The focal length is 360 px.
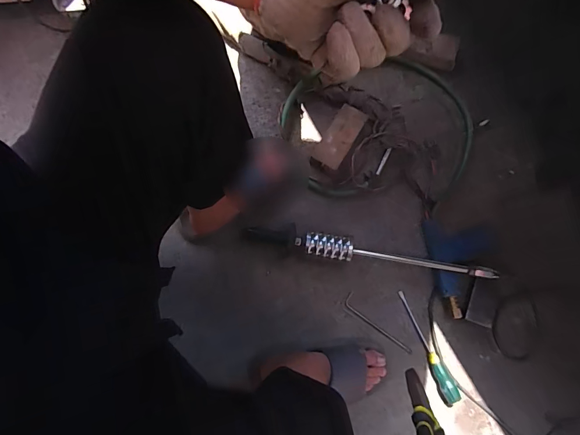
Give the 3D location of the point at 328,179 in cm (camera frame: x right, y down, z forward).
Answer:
(8.8, -8.5, 80.6)

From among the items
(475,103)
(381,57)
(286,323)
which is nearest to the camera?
(381,57)

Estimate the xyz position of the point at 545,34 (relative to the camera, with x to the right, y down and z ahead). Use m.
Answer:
(0.684, -0.491, 0.950)

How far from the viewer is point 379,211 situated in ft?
2.594

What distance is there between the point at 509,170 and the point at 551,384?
0.462 m

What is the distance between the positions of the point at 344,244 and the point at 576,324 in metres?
0.514

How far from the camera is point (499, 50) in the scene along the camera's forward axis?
3.253 ft

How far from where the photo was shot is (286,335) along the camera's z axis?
2.409 ft

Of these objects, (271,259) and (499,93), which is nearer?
(271,259)

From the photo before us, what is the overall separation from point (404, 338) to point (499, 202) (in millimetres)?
367

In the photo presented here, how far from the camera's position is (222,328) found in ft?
2.408

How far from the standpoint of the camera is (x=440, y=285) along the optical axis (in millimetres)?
756

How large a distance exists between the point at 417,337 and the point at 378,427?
0.197 meters

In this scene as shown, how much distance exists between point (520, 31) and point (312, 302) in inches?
36.32

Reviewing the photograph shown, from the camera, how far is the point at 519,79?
96.6cm

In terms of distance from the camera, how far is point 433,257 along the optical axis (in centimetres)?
75.7

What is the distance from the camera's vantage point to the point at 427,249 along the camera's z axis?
765 millimetres

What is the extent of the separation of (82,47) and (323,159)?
50.7 cm

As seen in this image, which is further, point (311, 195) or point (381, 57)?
point (311, 195)

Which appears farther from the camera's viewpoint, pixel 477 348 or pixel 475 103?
pixel 475 103

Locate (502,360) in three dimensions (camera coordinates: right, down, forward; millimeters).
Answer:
(444, 299, 742)

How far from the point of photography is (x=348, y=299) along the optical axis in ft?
2.503

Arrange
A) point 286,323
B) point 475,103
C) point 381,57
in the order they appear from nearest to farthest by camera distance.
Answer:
point 381,57 → point 286,323 → point 475,103
